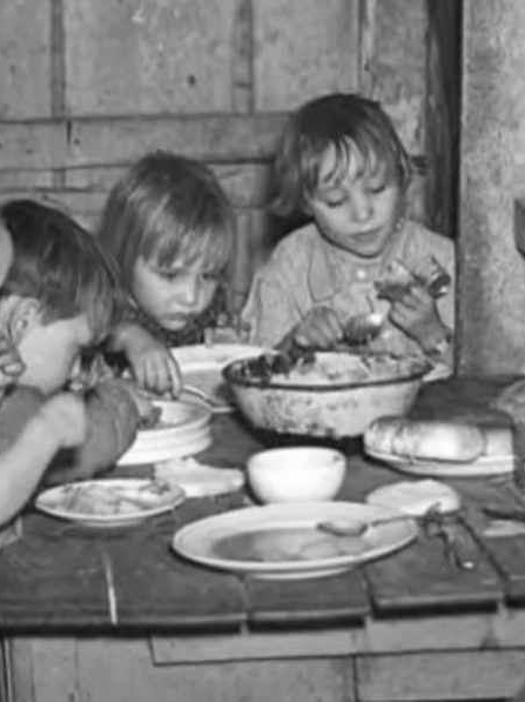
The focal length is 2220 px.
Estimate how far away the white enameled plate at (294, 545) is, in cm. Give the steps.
Opposite edges: (171, 538), (417, 536)
Actual size ≈ 29.1 cm
Size in pixels = √((417 - 171)² + (538 - 536)²) = 246 px
Distance = focal length · actual size / size in pixels = 2220 · 29.1 / 246 = 262.6 cm
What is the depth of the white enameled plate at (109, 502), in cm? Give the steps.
Opposite edges: (33, 506), (185, 498)
Actual size ≈ 19.6 cm
Size in pixels = √((185 - 33)² + (506 - 498)²) = 152 px
Distance = focal length · actual size / size in pixels = 2220 · 19.6 / 152 = 286.3 cm
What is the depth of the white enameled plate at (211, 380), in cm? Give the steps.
Opposite edges: (170, 349), (264, 349)
Actual size ≈ 16.0 cm
Size in pixels = 264 - 170 = 94 px
Distance = focal length · actual size / size in pixels = 2220 · 16.0 / 94 = 377.9 cm
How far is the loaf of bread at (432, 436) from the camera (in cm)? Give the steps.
Opposite edges: (363, 435), (486, 445)
Actual size ≈ 16.7 cm
Size in pixels = √((486 - 363)² + (445 - 435)²) = 123 px
Distance = focal length · actual size / size in pixels = 2220 · 16.7 / 123 = 301.4 cm
